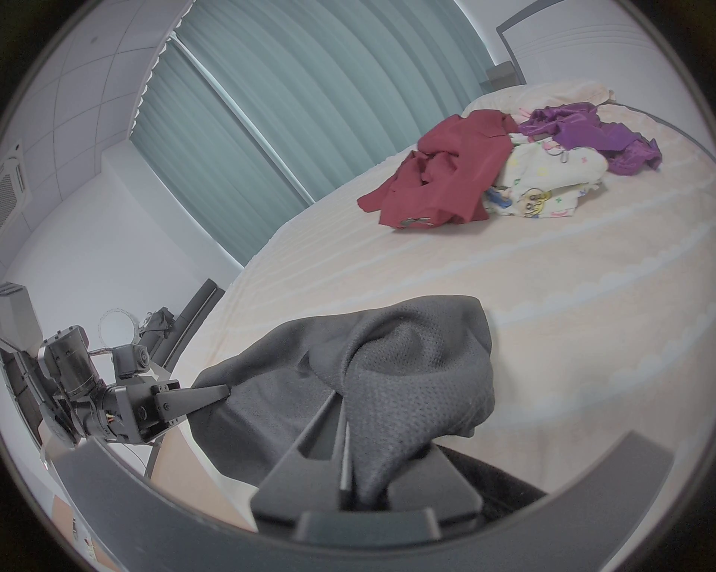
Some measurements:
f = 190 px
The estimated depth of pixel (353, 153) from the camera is 130.7 cm.
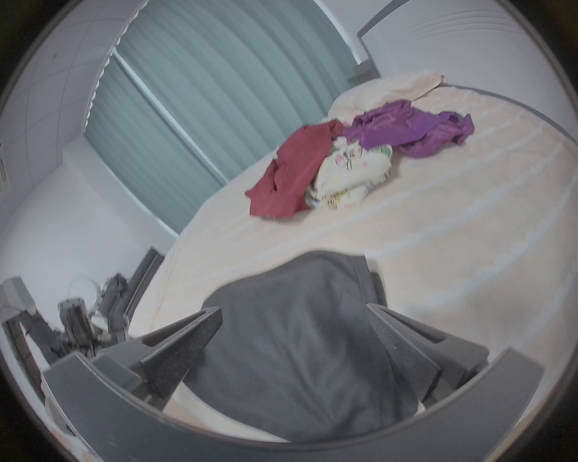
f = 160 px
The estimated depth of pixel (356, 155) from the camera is 26.6 cm.
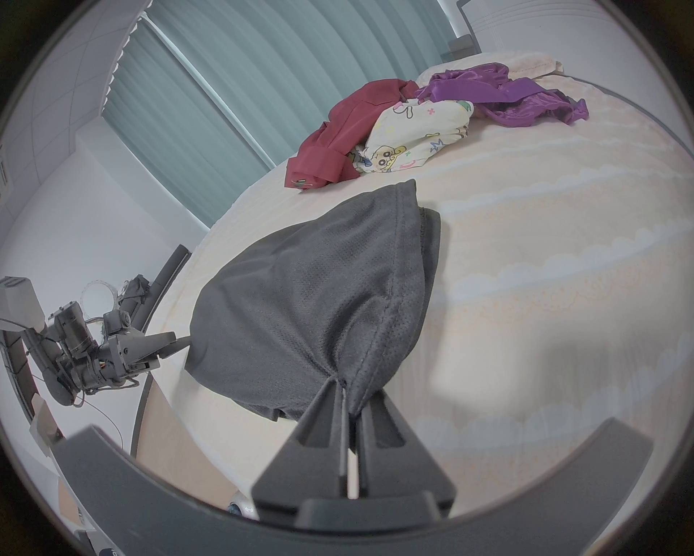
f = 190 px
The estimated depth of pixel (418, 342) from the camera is 9.7 cm.
